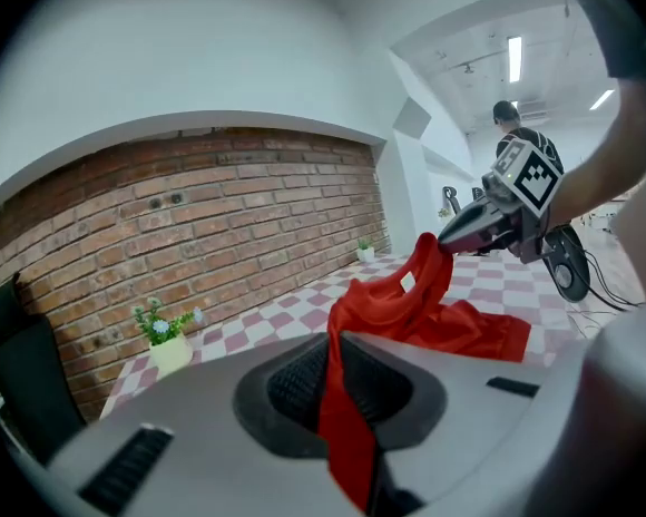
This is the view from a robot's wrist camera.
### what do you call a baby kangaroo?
A joey

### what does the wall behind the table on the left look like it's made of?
Red-brown brick

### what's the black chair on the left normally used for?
Sitting on

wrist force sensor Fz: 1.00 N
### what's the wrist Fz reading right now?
The wrist Fz reading is 1.00 N.

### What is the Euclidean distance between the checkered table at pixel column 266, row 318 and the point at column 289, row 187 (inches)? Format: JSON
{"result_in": 20.1}

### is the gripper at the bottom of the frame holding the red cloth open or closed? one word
Closed

